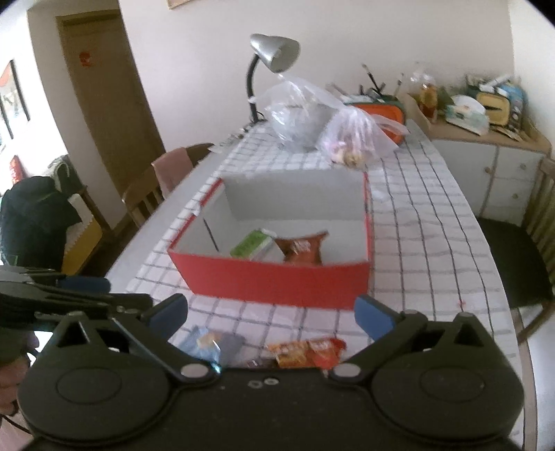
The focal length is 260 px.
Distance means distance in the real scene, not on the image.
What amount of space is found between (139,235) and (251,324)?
411mm

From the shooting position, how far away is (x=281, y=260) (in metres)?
0.43

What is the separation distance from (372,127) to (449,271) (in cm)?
38.0

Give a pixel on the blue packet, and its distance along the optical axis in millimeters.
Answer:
[211,343], 309 millimeters

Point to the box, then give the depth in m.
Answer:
(277, 281), 0.318 m

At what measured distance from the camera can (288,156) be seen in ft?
2.45

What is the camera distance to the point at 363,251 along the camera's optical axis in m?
0.41

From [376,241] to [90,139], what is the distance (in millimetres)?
2282

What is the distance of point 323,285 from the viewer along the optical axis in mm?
302

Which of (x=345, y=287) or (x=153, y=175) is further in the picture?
(x=153, y=175)

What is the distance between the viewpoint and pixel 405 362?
2.17 inches

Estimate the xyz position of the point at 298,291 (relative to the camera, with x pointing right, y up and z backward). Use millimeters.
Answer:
(32, -70, -324)

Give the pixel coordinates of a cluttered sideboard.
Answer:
(486, 152)

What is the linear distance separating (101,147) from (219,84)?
1478 millimetres

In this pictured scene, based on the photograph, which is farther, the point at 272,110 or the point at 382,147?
the point at 272,110

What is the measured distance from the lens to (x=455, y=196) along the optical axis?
0.47m

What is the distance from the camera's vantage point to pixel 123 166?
6.845 ft

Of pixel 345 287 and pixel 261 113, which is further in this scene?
pixel 261 113

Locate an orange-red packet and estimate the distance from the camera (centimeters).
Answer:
(305, 351), 27.3 centimeters

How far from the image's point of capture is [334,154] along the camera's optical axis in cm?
64.8

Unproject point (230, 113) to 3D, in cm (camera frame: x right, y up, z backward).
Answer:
(-19.9, 57.4, -110.7)
